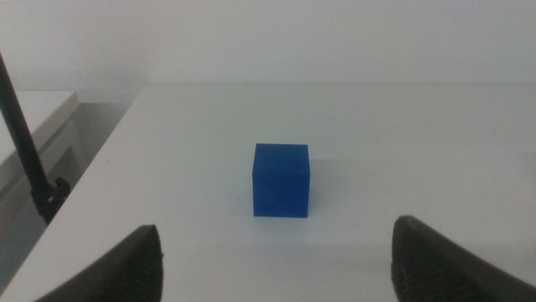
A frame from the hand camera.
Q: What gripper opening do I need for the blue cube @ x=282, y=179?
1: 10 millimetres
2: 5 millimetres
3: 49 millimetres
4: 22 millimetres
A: 3: 49 millimetres
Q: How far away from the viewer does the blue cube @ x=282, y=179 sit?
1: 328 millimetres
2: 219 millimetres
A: 1: 328 millimetres
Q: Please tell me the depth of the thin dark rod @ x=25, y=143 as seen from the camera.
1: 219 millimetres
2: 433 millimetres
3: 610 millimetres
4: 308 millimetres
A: 2: 433 millimetres
